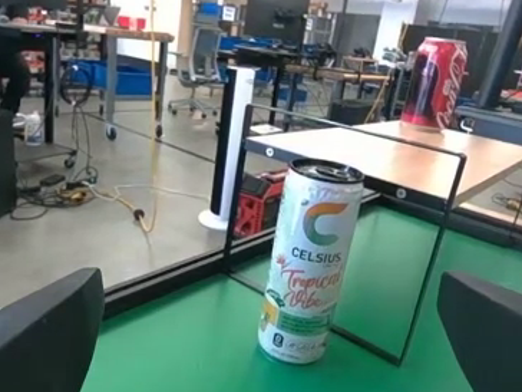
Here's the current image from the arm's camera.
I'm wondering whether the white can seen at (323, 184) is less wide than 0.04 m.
No.

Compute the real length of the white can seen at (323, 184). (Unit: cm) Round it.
16 cm.

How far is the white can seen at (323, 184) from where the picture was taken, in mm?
313 mm.

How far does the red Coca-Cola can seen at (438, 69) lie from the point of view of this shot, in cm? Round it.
63 cm.

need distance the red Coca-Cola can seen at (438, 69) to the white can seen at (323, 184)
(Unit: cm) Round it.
42 cm.

